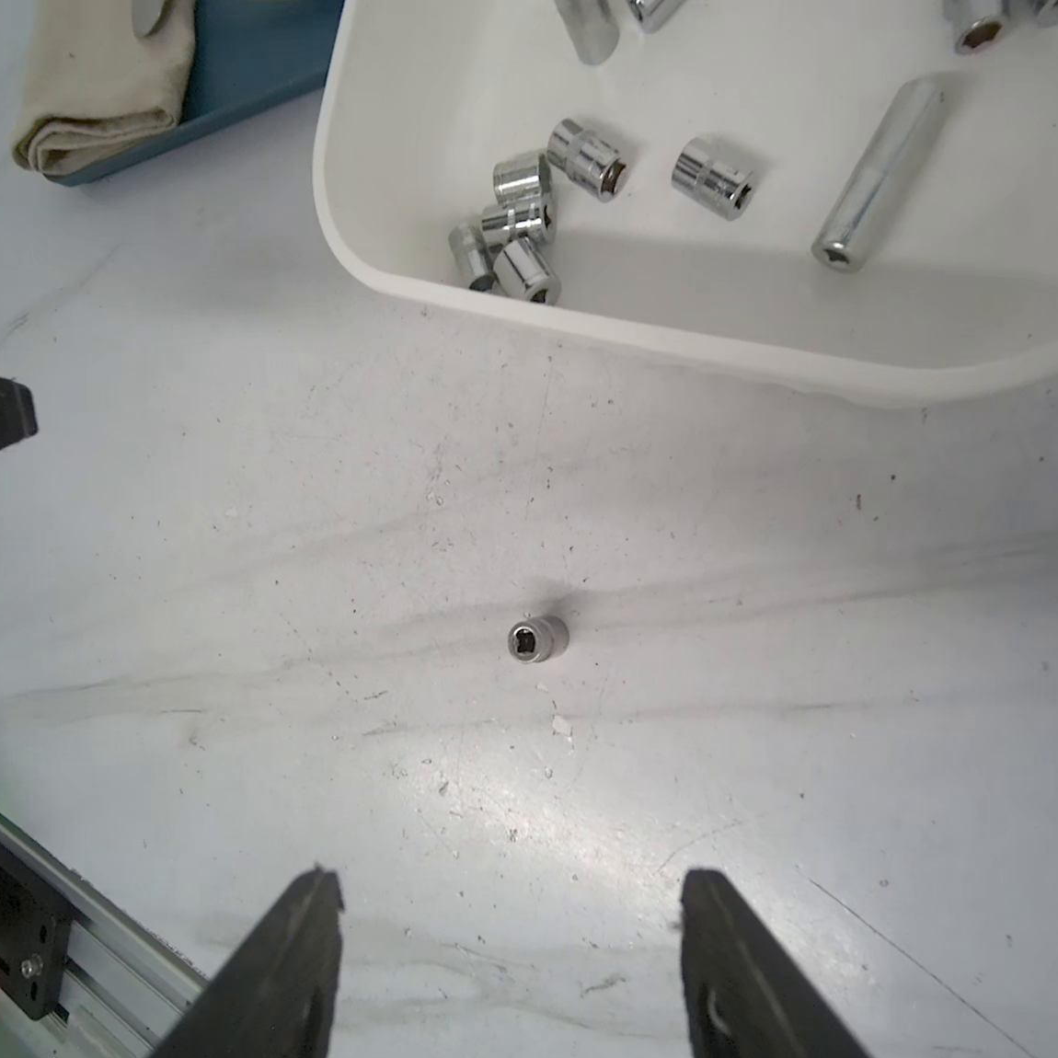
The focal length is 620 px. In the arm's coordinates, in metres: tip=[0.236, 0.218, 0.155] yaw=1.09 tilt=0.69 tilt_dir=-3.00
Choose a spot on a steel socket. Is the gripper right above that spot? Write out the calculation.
Steel socket: pixel (579, 151)
Going straight down, the gripper lands at: (684, 735)
Offset right in the picture ≈ -0.032 m
Offset up in the picture ≈ 0.202 m
Picture right, in the arm's axes = (cos(yaw), sin(yaw)) = (cos(1.09), sin(1.09)) = (0.462, 0.887)
Picture up, in the arm's axes = (-sin(yaw), cos(yaw)) = (-0.887, 0.462)
Move = offset right · picture right + offset up · picture up = -0.032 · (0.462, 0.887) + 0.202 · (-0.887, 0.462) = (-0.194, 0.065) m
Goal = tip + move = (0.236, 0.218) + (-0.194, 0.065) = (0.042, 0.283) m
Distance to move = √((-0.194)² + 0.065²) = 0.205 m
Lined up (within 0.02 m)? 0.205 ≥ 0.02, so no
